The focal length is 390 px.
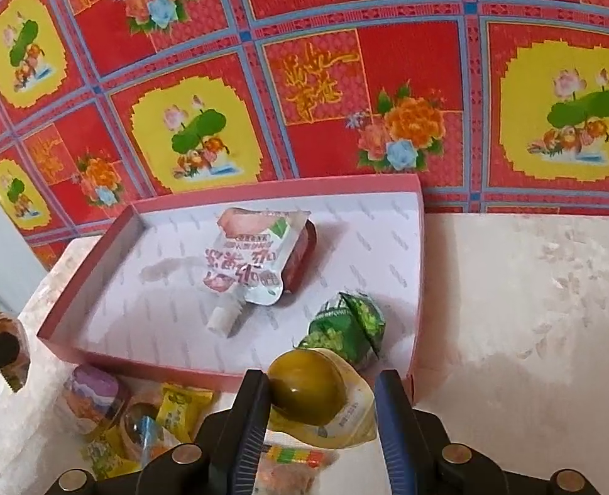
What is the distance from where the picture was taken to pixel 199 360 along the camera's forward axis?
0.235 meters

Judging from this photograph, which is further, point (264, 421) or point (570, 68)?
point (570, 68)

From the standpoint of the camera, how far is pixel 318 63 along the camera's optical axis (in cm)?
24.1

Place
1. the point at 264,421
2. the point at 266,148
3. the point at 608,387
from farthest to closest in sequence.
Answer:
the point at 266,148
the point at 608,387
the point at 264,421

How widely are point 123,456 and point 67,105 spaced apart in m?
0.303

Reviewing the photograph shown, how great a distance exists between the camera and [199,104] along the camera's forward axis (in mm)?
281

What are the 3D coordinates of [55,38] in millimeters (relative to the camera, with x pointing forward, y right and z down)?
(250, -218, -187)

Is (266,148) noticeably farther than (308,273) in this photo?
Yes

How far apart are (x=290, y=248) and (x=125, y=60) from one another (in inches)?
8.05

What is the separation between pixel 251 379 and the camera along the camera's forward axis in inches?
4.27

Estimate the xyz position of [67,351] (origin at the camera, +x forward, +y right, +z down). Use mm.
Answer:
(242, -178, 73)

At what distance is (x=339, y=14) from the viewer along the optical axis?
21.4cm

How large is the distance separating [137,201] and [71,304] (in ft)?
0.404

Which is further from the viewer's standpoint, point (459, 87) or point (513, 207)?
point (513, 207)

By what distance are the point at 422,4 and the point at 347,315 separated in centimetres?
19.1

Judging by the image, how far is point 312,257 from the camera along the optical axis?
281 millimetres

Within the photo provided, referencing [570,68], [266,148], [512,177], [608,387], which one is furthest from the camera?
[266,148]

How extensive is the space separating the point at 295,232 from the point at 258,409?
6.65 inches

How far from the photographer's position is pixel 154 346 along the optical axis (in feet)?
0.833

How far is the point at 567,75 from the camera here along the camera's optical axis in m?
0.192

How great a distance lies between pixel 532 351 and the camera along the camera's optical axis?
181 millimetres

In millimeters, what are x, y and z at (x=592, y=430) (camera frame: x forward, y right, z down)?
(136, 142, 88)

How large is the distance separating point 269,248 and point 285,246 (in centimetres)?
1.1
